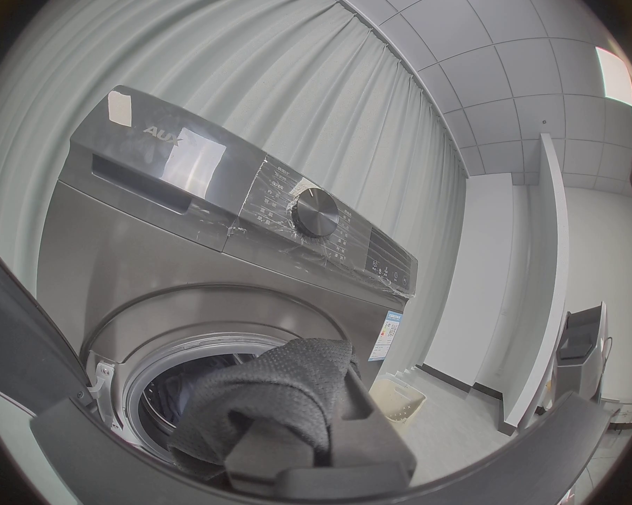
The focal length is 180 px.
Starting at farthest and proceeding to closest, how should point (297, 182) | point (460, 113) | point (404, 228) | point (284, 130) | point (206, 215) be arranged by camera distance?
point (460, 113) → point (404, 228) → point (284, 130) → point (297, 182) → point (206, 215)

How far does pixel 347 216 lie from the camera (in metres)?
0.258

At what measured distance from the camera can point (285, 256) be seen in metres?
0.207

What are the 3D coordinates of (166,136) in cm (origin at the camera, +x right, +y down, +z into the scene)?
(-14.6, -11.3, 12.6)

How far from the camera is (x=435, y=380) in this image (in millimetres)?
1547

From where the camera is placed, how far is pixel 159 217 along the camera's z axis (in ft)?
0.447

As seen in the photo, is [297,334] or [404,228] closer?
[297,334]

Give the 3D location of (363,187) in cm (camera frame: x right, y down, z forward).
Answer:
(26.9, -37.1, 98.7)

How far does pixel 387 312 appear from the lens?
1.086 ft

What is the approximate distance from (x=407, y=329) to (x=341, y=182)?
1.409m

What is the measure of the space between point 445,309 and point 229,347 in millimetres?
2507

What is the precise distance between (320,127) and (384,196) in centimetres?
57.0

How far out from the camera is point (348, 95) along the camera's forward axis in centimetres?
89.5

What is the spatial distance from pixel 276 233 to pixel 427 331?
87.55 inches

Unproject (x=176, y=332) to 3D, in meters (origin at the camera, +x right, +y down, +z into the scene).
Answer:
(-0.155, 0.088, 0.159)

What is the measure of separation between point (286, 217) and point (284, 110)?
854 millimetres

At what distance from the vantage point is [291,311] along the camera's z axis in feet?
0.755

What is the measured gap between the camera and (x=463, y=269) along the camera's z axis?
190.6 centimetres

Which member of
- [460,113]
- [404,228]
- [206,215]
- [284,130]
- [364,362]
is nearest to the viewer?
[206,215]

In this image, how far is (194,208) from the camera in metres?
0.151

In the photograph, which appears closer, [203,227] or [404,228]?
[203,227]

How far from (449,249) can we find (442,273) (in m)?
0.314

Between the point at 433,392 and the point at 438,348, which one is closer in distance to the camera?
the point at 433,392
